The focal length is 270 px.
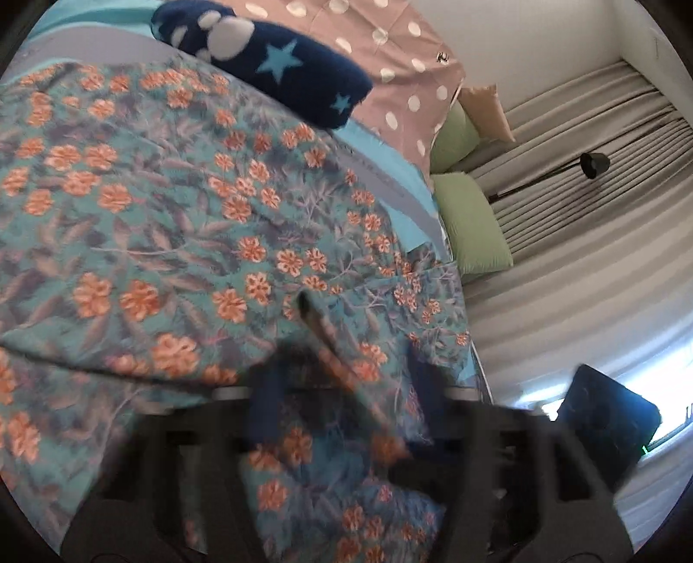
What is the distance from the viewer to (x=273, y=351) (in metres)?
0.143

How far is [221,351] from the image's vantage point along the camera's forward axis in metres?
0.120

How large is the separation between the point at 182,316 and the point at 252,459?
0.255 feet

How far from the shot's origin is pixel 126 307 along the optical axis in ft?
0.297

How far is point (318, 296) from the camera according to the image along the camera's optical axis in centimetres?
18.3

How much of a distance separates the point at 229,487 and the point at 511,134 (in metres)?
1.665

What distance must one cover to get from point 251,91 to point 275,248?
213 millimetres

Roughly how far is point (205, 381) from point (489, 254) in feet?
3.680

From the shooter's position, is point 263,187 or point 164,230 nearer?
point 164,230

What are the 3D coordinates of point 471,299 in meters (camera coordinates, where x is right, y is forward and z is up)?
(0.642, 1.268, -0.124)

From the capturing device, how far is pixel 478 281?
1254 mm

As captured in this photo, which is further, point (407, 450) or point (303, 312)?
point (303, 312)

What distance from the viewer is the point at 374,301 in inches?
9.14

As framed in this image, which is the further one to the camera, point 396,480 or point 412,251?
point 412,251

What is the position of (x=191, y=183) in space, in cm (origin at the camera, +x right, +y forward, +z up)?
(-9.9, 14.2, 5.8)

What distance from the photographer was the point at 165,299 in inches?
4.20

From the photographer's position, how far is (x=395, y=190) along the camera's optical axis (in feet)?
1.414
